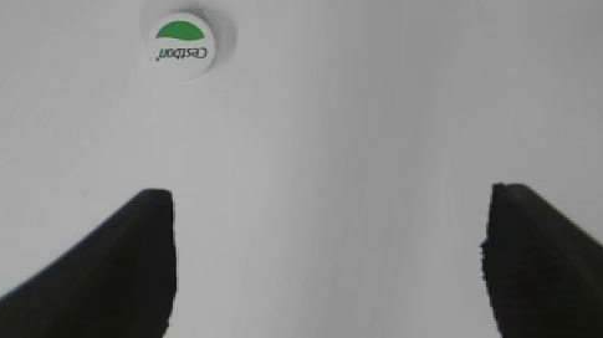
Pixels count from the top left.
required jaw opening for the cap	1 inch
